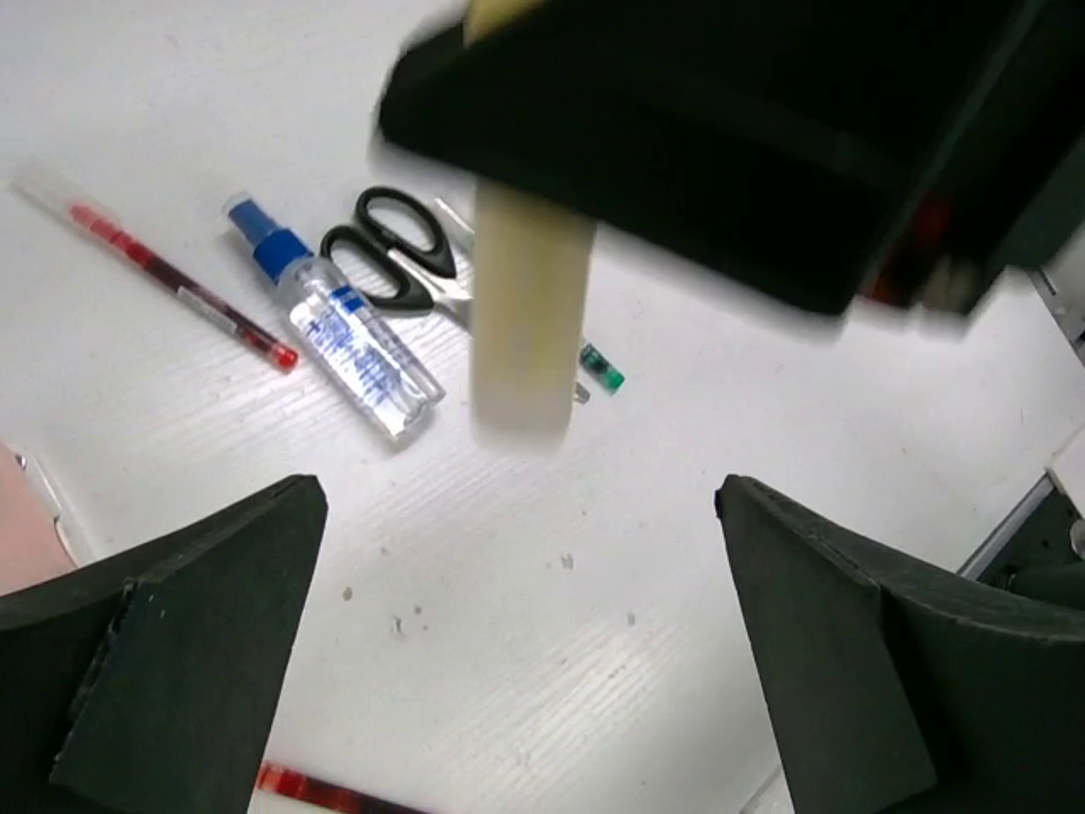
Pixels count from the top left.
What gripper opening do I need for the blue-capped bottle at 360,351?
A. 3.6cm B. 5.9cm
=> A
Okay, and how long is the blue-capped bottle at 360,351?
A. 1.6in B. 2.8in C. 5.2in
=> C
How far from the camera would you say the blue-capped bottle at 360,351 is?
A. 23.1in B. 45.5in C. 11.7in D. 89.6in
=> C
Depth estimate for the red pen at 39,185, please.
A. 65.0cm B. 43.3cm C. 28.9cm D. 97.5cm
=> C
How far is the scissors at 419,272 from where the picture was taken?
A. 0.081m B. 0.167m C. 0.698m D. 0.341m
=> D
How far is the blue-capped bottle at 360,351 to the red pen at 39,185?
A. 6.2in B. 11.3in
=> A
